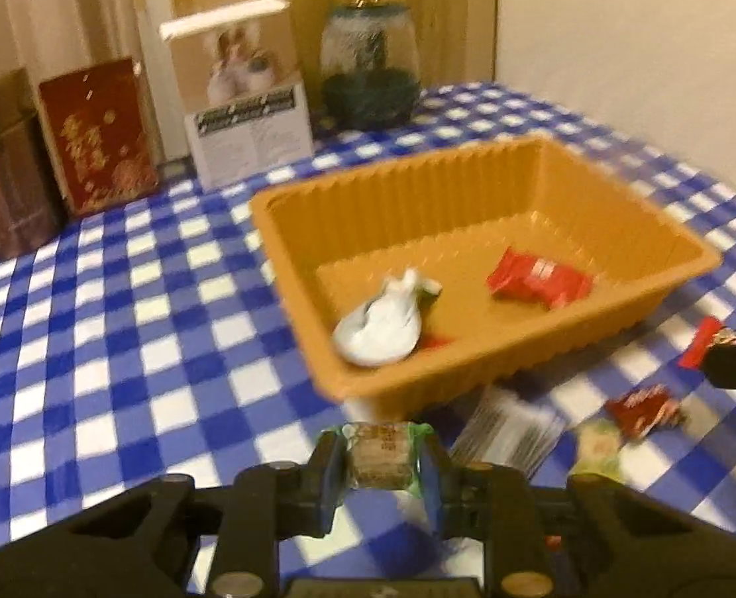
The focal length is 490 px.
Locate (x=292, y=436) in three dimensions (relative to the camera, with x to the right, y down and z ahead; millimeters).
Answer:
(-43, 77, 269)

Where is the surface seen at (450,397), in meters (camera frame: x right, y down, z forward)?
(0.047, 0.057, 0.278)

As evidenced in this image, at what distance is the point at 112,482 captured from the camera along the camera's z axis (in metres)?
0.24

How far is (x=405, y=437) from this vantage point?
147 mm

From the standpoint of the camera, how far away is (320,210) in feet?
1.23

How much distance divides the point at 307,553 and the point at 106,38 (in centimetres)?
142.3

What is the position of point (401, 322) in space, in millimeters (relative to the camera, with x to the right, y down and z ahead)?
(18, 13, 265)

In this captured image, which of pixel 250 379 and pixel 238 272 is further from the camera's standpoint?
pixel 238 272

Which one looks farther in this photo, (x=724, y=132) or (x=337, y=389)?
(x=724, y=132)

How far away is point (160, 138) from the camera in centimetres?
58.1

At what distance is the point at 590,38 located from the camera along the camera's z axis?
57.7 cm

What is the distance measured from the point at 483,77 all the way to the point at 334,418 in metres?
0.71

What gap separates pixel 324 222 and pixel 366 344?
146 millimetres

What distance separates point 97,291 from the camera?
385 millimetres

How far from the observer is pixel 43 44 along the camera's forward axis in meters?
1.01

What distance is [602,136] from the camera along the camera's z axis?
58.8cm

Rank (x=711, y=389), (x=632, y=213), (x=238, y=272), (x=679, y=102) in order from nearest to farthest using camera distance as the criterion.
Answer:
(x=711, y=389), (x=632, y=213), (x=238, y=272), (x=679, y=102)

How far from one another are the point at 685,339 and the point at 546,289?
113 millimetres

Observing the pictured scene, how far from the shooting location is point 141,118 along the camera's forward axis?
0.46 meters

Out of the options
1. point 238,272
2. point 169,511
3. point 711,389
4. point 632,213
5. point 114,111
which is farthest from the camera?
point 114,111

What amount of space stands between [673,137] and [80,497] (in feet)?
2.33

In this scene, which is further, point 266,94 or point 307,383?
point 266,94

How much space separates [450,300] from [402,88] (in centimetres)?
35.7
